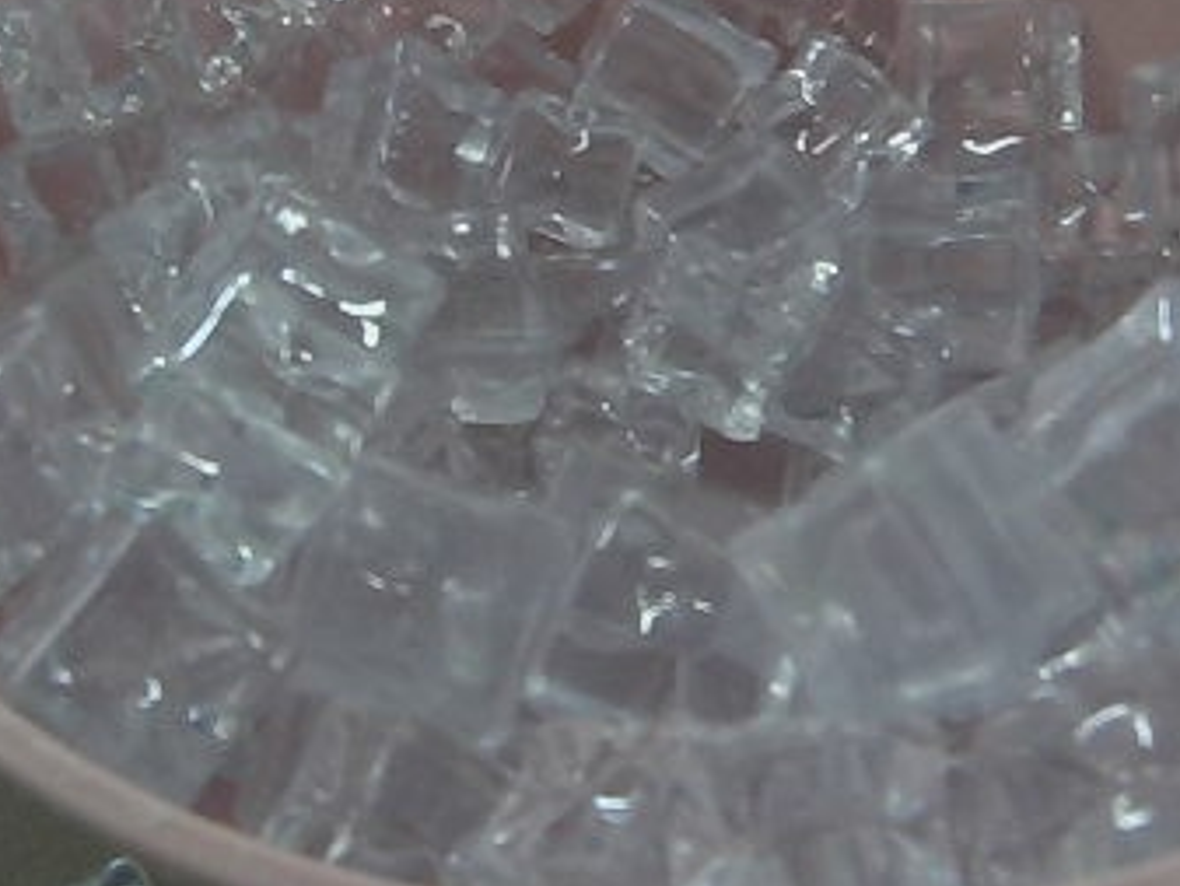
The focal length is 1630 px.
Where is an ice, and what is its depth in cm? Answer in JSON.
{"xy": [432, 579], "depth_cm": 15.4}
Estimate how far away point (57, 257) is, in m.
0.20
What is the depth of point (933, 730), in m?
0.14
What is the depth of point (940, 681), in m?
0.14
